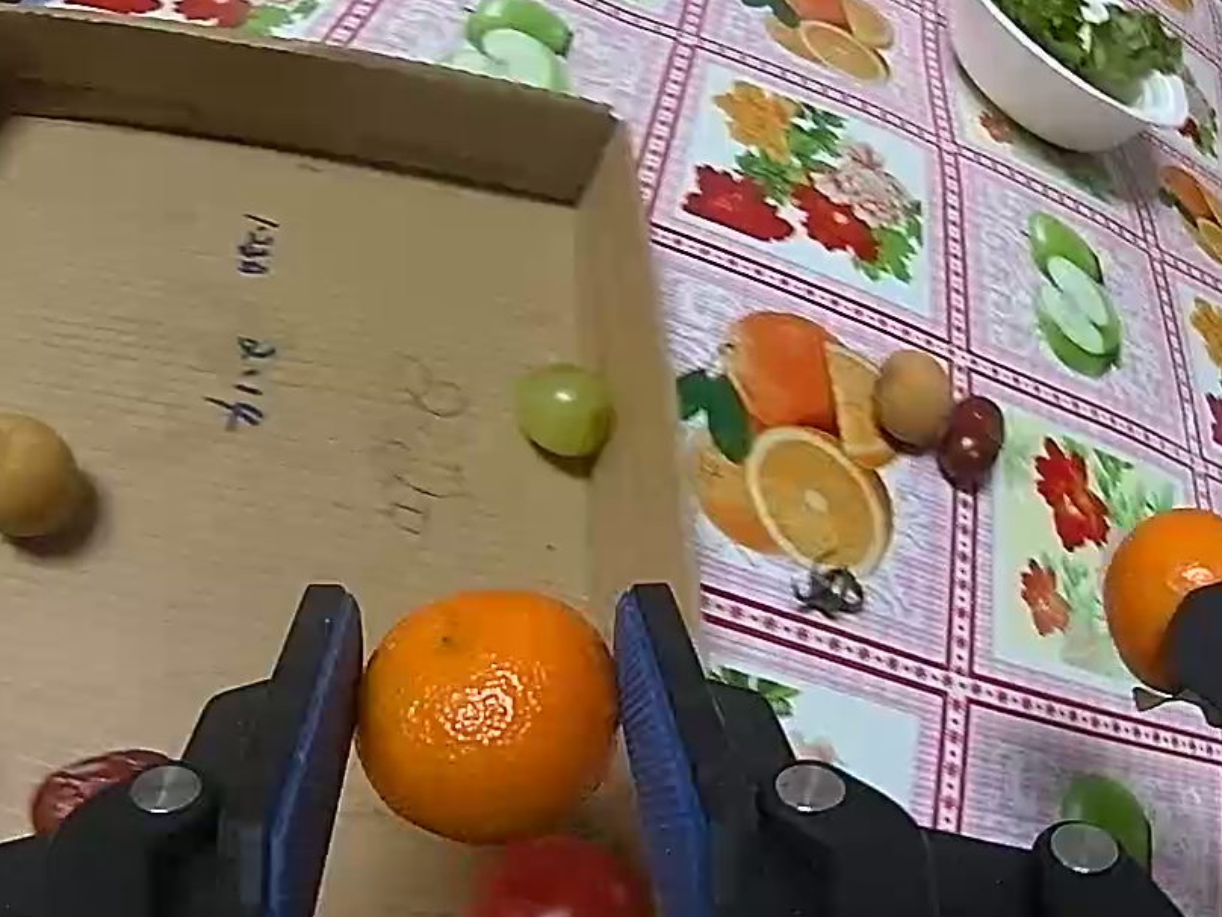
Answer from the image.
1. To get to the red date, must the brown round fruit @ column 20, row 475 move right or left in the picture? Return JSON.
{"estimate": "right"}
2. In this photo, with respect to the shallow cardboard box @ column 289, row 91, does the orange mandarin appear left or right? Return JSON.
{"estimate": "right"}
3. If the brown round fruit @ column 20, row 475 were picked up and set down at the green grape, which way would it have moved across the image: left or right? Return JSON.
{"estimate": "right"}
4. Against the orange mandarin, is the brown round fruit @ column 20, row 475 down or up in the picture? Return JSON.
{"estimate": "up"}
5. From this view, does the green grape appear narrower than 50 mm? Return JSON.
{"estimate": true}
